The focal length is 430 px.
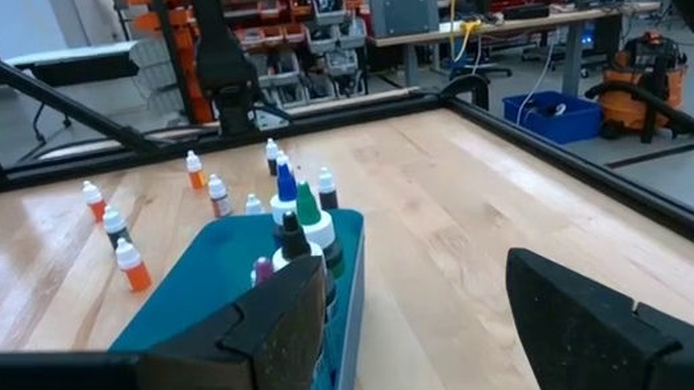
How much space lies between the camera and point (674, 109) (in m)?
2.25

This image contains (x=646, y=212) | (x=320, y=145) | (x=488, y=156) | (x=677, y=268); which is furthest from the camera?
(x=320, y=145)

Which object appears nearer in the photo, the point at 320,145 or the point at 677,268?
the point at 677,268

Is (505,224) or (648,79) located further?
(648,79)

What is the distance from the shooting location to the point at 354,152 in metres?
0.62

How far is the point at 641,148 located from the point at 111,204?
103.40 inches

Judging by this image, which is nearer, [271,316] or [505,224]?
[271,316]

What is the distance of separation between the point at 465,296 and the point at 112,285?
320mm

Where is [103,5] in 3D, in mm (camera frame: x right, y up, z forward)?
(-2170, 1693, 3949)

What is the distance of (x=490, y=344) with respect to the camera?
0.28 metres

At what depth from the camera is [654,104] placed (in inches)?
88.65

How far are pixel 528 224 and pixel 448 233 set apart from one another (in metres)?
0.08

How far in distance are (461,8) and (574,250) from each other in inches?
106.28

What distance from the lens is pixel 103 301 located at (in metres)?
0.39

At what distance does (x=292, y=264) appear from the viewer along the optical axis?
0.09m

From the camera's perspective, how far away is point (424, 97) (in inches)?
30.19

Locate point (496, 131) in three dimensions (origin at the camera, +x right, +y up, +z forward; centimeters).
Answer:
(22.2, 9.5, 62.2)

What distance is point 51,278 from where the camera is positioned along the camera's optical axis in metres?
0.43

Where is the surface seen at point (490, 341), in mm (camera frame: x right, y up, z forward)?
(97, -99, 283)

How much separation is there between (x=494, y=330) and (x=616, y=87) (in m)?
2.65

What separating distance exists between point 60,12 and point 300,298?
4.61 meters

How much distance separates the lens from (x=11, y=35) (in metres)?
3.68

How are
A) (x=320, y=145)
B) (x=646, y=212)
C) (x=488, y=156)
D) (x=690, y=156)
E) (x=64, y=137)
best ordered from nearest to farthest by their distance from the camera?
(x=646, y=212)
(x=488, y=156)
(x=320, y=145)
(x=690, y=156)
(x=64, y=137)
